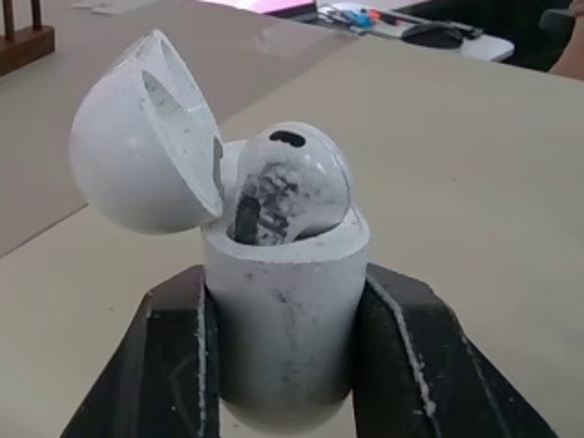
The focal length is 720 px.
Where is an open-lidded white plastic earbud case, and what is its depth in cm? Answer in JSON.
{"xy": [152, 161], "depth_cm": 7.4}
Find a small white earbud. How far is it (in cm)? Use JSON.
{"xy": [292, 198], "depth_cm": 8.0}
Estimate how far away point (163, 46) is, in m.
0.086
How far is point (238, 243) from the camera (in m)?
0.081
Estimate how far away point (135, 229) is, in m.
0.083
